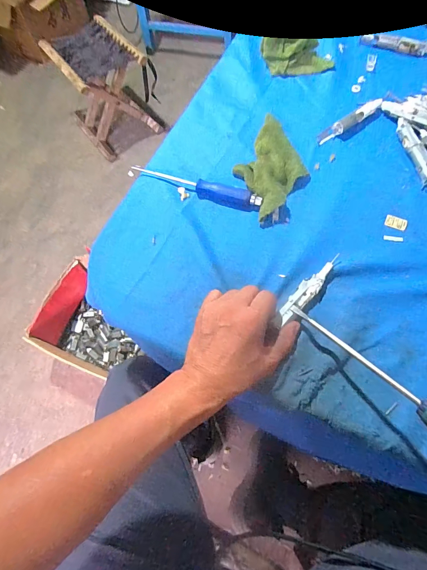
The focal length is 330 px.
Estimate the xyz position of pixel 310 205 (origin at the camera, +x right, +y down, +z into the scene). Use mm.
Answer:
(131, -107, 440)

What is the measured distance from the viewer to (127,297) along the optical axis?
397mm

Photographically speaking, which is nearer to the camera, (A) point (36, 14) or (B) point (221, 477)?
(B) point (221, 477)

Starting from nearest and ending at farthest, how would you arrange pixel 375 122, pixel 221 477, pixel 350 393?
1. pixel 350 393
2. pixel 375 122
3. pixel 221 477

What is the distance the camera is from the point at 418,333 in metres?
0.362

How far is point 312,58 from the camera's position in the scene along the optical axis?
54.4 cm

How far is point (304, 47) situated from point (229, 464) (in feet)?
3.069

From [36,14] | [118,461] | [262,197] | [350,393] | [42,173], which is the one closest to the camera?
[118,461]

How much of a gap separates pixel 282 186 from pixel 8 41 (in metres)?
1.748

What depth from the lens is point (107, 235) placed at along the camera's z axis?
0.431 metres

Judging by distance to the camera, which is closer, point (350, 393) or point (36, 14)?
point (350, 393)

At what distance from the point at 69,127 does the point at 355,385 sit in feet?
5.007

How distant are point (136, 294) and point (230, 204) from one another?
0.171 meters

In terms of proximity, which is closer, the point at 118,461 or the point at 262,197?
the point at 118,461

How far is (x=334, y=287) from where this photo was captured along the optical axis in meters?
0.385

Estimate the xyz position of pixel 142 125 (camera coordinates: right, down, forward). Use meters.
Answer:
(-0.304, -0.684, 1.407)

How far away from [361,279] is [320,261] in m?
0.051

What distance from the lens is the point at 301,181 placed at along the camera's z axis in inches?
17.95

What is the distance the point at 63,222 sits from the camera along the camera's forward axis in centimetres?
125.7

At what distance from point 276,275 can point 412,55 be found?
0.477 meters

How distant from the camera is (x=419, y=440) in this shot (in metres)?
0.316

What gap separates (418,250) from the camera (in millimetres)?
404

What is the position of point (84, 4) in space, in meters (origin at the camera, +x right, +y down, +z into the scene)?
(-0.624, -1.355, 1.591)
